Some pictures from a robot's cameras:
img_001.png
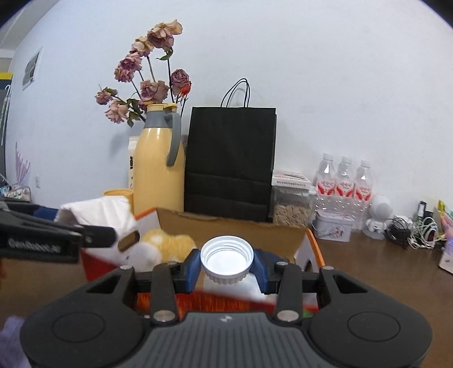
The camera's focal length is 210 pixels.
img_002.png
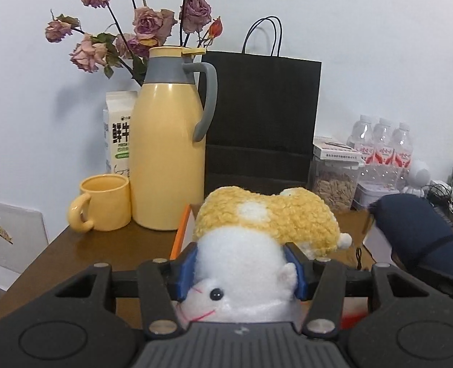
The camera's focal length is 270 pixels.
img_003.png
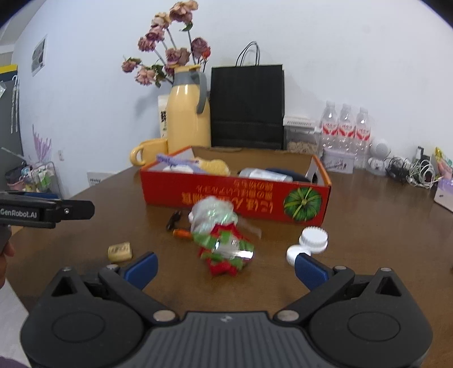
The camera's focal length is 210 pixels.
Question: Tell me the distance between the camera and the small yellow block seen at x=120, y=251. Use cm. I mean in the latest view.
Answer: Depth: 24.1 centimetres.

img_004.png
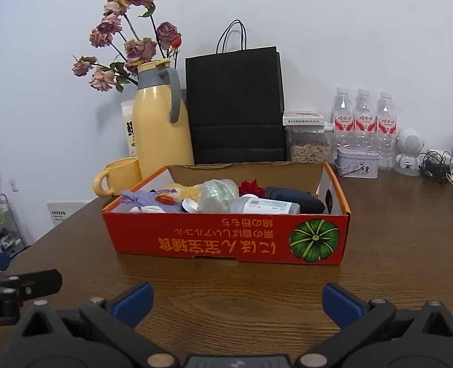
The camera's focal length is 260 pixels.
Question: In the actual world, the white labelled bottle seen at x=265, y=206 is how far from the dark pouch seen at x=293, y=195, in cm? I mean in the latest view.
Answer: Roughly 6.2 centimetres.

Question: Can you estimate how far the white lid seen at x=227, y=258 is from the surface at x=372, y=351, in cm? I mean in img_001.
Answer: Looks like 11.5 centimetres.

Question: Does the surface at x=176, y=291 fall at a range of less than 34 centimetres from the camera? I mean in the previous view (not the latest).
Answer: yes

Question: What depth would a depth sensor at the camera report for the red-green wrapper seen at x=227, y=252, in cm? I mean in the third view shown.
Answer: Approximately 22.2 centimetres.

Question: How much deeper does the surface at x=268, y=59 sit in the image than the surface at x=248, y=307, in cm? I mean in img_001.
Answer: Looks like 37.2 centimetres.

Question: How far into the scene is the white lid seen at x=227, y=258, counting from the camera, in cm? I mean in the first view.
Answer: Its depth is about 14.2 centimetres.

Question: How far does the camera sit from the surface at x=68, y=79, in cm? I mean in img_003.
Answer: Somewhere near 94.7 centimetres.

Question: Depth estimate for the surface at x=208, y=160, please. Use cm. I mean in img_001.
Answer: That's 59.1 centimetres.

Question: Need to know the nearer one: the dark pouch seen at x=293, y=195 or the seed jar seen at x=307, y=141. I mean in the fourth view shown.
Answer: The dark pouch is closest.

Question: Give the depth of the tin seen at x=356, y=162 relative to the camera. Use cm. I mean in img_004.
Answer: Estimated at 57.8 centimetres.

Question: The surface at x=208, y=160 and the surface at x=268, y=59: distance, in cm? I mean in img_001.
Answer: Roughly 40.1 centimetres in a straight line.

